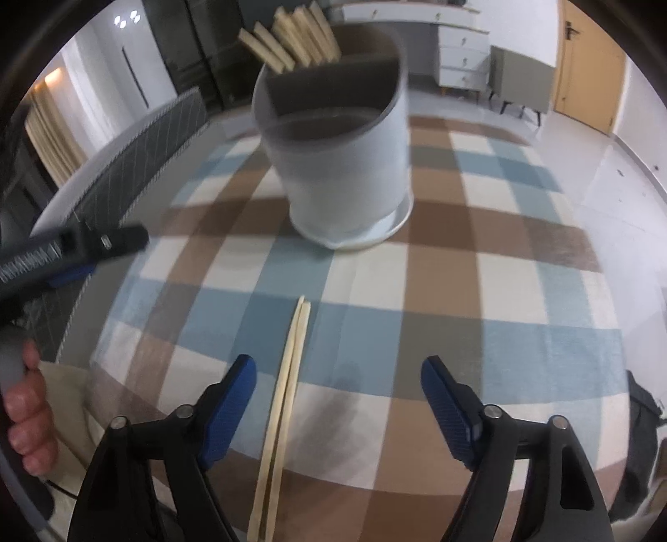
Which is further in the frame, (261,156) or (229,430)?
(261,156)

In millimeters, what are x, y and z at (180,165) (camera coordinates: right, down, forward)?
(-592, -459, 734)

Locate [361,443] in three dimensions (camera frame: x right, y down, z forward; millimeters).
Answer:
(13, 97, 141)

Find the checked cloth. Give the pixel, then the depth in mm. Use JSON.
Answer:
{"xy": [499, 291], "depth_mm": 179}

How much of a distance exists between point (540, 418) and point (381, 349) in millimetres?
133

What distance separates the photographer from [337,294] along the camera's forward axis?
0.200 metres

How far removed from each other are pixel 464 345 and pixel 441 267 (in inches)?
2.65

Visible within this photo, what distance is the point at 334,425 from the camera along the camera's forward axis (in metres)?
0.150

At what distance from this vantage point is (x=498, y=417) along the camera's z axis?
6.6 cm

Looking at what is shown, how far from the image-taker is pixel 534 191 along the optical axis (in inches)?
9.22

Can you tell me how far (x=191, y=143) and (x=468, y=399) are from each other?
1112 mm

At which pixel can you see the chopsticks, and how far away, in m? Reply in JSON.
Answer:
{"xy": [287, 400], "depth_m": 0.159}

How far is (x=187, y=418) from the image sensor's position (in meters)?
0.068

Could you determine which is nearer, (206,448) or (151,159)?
(206,448)

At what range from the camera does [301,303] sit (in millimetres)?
197

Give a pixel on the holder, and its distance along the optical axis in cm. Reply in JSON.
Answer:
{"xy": [338, 167], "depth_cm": 14.5}

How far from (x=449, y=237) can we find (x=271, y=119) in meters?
0.180

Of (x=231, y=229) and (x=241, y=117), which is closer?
(x=231, y=229)

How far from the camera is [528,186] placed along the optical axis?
24.0cm

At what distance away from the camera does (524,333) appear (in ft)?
0.516
